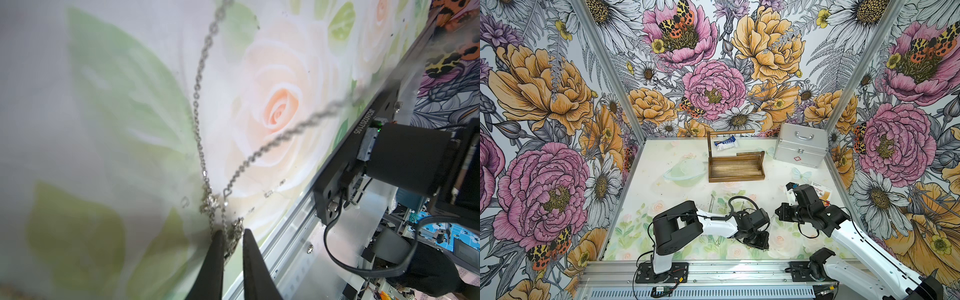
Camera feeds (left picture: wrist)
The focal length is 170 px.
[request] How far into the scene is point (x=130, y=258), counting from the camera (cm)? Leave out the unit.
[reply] 6.8
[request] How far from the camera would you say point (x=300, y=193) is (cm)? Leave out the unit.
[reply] 14.7
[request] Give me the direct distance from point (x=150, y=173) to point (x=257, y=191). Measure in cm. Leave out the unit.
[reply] 6.7
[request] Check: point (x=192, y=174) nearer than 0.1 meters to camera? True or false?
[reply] true
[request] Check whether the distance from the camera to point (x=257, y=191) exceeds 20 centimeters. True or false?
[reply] false
